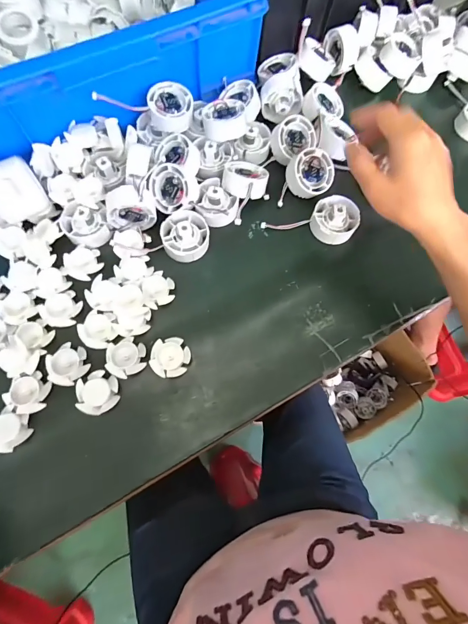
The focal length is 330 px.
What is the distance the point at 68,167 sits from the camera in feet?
1.303

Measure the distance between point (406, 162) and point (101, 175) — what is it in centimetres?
33.1

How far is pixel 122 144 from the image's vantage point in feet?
1.293

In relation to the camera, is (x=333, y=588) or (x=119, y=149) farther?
(x=119, y=149)

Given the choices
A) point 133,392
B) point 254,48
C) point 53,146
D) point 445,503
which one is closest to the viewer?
point 133,392

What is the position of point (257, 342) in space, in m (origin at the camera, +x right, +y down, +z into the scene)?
(0.026, 0.033, 0.358)

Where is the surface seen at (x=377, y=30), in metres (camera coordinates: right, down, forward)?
(0.203, -0.398, 0.467)

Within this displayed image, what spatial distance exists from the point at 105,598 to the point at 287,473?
77.7cm

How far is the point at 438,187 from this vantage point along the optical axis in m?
0.280

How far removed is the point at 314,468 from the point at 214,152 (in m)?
0.490

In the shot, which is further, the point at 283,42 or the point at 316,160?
the point at 283,42

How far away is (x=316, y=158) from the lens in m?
0.403

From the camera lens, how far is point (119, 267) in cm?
37.4

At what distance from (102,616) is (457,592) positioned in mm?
1084

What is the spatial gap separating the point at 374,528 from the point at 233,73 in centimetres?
54.6

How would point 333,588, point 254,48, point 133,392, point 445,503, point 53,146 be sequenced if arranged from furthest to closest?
point 445,503 → point 254,48 → point 53,146 → point 133,392 → point 333,588

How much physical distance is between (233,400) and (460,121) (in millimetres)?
491

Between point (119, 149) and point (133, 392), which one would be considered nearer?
point (133, 392)

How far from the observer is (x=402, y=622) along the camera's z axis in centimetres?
17.2

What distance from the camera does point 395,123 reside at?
0.286 metres

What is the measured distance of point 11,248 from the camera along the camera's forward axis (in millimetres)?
372

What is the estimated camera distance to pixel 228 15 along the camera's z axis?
37.4 centimetres

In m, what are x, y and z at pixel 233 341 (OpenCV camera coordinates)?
(0.000, 0.031, 0.357)
